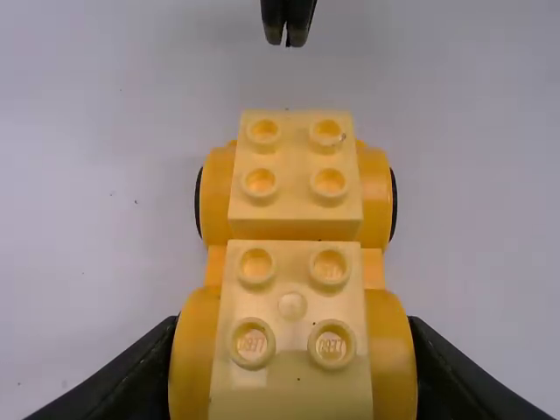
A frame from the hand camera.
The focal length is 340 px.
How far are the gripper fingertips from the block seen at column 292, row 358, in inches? about 1.1 inches
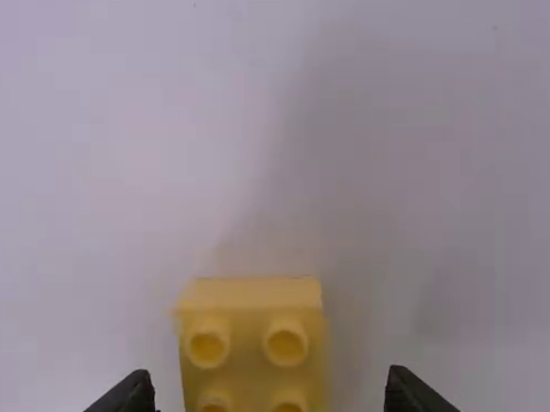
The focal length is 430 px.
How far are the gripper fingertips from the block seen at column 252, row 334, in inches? about 0.9 inches
